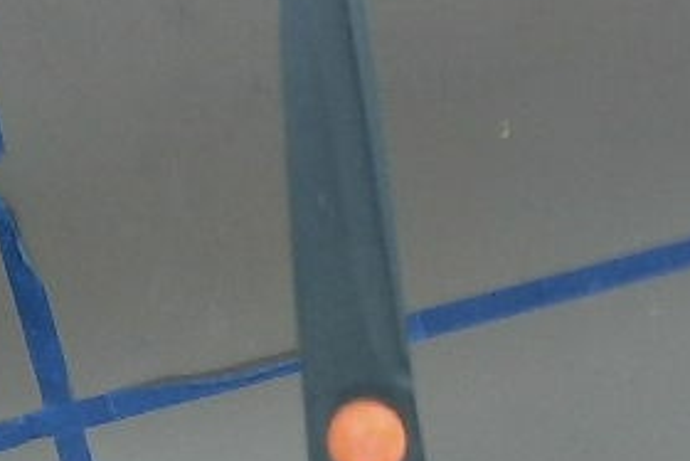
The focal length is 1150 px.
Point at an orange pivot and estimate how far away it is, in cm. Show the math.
Position in the image: (368, 442)
Edge pixels: (330, 422), (403, 458)
Size in pixels = √((403 − 330)² + (458 − 422)²) = 81 px
Actual size ≈ 1.0 cm
Distance = focal length × actual size / size in pixels = 1150 × 1.0 / 81 = 14.2 cm
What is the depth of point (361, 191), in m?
0.14
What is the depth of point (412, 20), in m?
0.35
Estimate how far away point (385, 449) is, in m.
0.14
